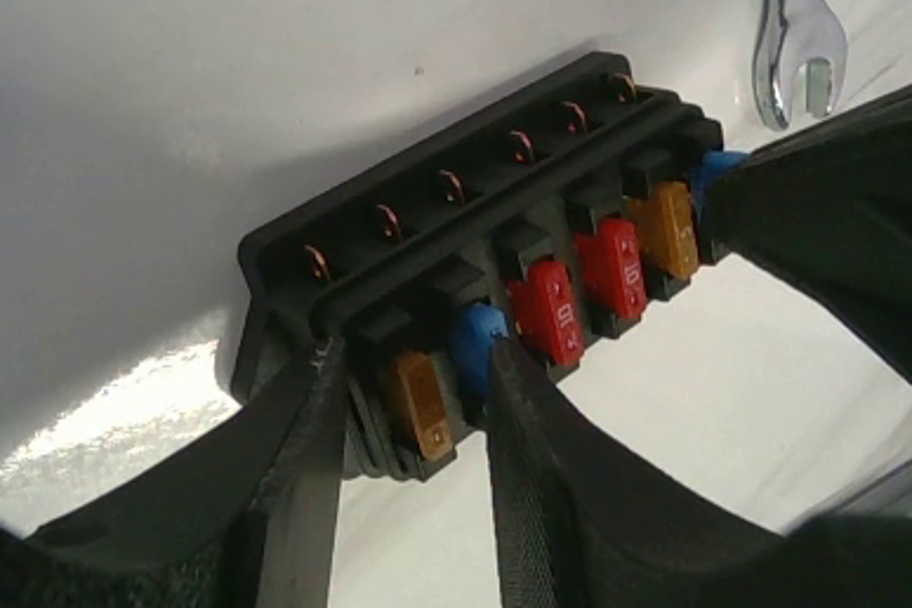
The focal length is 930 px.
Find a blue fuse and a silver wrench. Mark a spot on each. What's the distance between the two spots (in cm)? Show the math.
Blue fuse: at (479, 326), depth ≈ 14.9 cm
Silver wrench: at (804, 38), depth ≈ 24.0 cm
Difference in the image plane ≈ 11.3 cm
Depth difference = 24.0 - 14.9 = 9.1 cm
Distance = √(difference in the image plane² + depth difference²) = √(11.3² + 9.1²) = 14.5 cm
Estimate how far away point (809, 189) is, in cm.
15.5
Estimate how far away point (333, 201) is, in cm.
16.5
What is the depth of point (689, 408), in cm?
25.4
